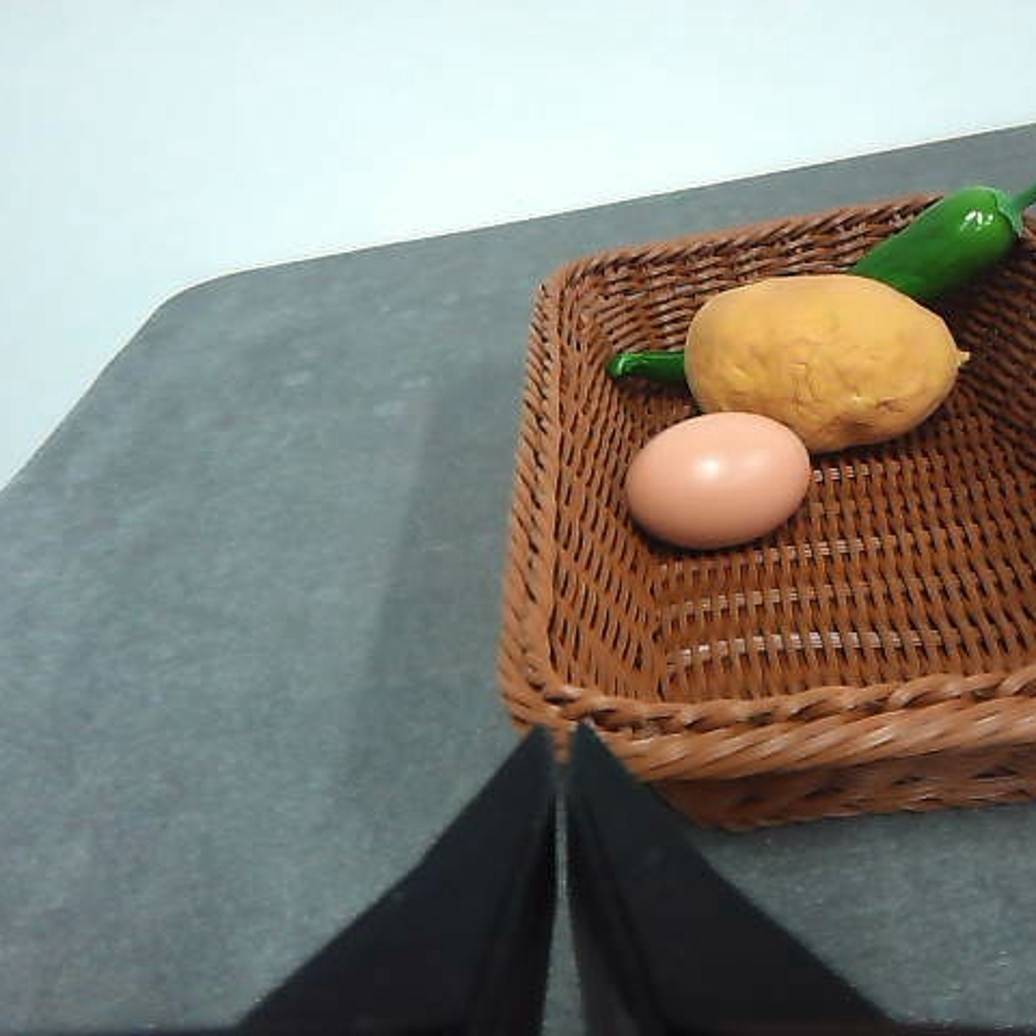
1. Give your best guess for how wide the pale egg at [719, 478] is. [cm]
It's about 5.8 centimetres across.
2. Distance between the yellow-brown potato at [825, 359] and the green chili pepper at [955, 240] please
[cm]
I'd say 8.6 centimetres.
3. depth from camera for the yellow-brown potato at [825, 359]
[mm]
About 321 millimetres from the camera.
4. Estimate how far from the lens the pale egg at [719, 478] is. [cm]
29.8 centimetres from the camera.
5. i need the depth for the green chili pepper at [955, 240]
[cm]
36.1 centimetres, roughly.
